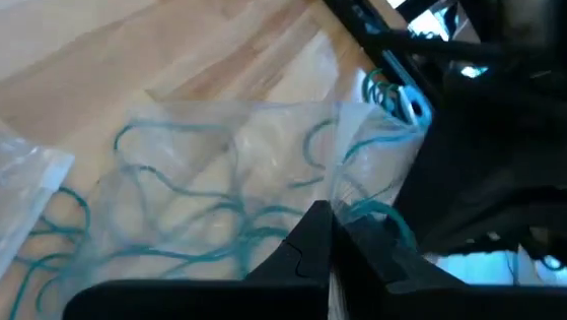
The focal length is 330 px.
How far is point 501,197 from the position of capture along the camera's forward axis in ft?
0.400

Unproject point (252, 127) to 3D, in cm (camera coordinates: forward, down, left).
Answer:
(31.0, -3.1, 3.0)

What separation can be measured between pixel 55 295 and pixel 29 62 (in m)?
0.149

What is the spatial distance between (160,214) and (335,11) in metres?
0.367

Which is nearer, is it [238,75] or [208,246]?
[208,246]

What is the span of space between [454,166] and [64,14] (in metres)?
0.276

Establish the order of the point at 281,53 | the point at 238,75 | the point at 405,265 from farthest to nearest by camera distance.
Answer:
the point at 281,53
the point at 238,75
the point at 405,265

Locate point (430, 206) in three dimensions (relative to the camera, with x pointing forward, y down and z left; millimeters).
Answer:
(125, 18, -56)

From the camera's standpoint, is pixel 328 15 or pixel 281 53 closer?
pixel 281 53

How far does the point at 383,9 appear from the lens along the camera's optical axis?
1.732 ft

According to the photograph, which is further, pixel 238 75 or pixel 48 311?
pixel 238 75

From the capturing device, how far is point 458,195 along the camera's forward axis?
0.119m

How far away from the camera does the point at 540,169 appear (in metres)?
0.112

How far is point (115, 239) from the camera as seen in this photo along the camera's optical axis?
21.5cm

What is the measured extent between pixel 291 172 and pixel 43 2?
0.235 m

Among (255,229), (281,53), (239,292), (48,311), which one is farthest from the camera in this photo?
(281,53)

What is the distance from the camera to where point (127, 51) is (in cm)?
26.0

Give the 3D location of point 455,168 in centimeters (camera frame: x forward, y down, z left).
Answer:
(12.5, 0.3, -6.6)

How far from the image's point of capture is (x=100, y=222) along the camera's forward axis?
0.696 ft

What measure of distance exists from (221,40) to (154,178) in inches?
6.18

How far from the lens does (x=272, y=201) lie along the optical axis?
0.974 ft

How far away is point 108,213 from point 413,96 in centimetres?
39.8

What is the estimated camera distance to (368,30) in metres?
0.456
